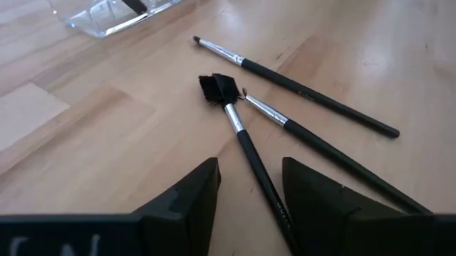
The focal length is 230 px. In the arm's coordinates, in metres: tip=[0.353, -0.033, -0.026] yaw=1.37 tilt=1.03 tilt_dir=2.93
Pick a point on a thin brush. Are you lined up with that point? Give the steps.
Thin brush: pixel (320, 145)
Where the gripper would land if lowered vertically: (251, 170)
Offset right in the image ≈ 0.034 m
Offset up in the image ≈ 0.010 m
Image right, in the arm's axes = (cos(yaw), sin(yaw)) = (cos(1.37), sin(1.37)) = (0.199, 0.980)
Image up, in the arm's axes = (-sin(yaw), cos(yaw)) = (-0.980, 0.199)
Move = offset right * image right + offset up * image up = 0.034 * (0.199, 0.980) + 0.010 * (-0.980, 0.199) = (-0.003, 0.035) m
New position = tip + move = (0.353, -0.033) + (-0.003, 0.035) = (0.350, 0.002) m
Length of the move = sqrt((-0.003)^2 + 0.035^2) = 0.035 m
Lined up (within 0.02 m)? 0.035 >= 0.02, so no
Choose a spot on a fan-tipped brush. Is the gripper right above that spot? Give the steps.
Fan-tipped brush: pixel (239, 131)
Where the gripper would land if lowered vertically: (251, 170)
Offset right in the image ≈ -0.006 m
Offset up in the image ≈ 0.017 m
Image right, in the arm's axes = (cos(yaw), sin(yaw)) = (cos(1.37), sin(1.37)) = (0.199, 0.980)
Image up, in the arm's axes = (-sin(yaw), cos(yaw)) = (-0.980, 0.199)
Move = offset right * image right + offset up * image up = -0.006 * (0.199, 0.980) + 0.017 * (-0.980, 0.199) = (-0.018, -0.002) m
New position = tip + move = (0.353, -0.033) + (-0.018, -0.002) = (0.335, -0.035) m
Length of the move = sqrt((-0.018)^2 + (-0.002)^2) = 0.018 m
Lined up (within 0.02 m)? 0.018 < 0.02, so yes
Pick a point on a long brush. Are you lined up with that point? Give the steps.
Long brush: pixel (299, 85)
Where the gripper would land if lowered vertically: (251, 170)
Offset right in the image ≈ 0.031 m
Offset up in the image ≈ 0.053 m
Image right, in the arm's axes = (cos(yaw), sin(yaw)) = (cos(1.37), sin(1.37)) = (0.199, 0.980)
Image up, in the arm's axes = (-sin(yaw), cos(yaw)) = (-0.980, 0.199)
Move = offset right * image right + offset up * image up = 0.031 * (0.199, 0.980) + 0.053 * (-0.980, 0.199) = (-0.046, 0.041) m
New position = tip + move = (0.353, -0.033) + (-0.046, 0.041) = (0.307, 0.008) m
Length of the move = sqrt((-0.046)^2 + 0.041^2) = 0.062 m
Lined up (within 0.02 m)? 0.062 >= 0.02, so no
